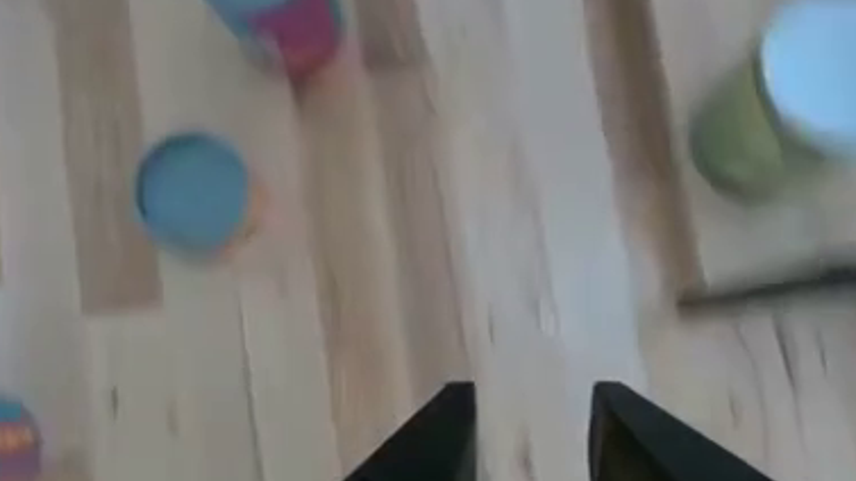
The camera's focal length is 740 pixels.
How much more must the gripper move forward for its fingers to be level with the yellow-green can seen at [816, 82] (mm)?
Estimated 191 mm.

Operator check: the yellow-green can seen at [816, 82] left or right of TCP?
From what I can see, right.

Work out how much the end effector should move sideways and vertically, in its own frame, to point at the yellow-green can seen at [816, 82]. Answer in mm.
You'd move 120 mm right and 31 mm up.

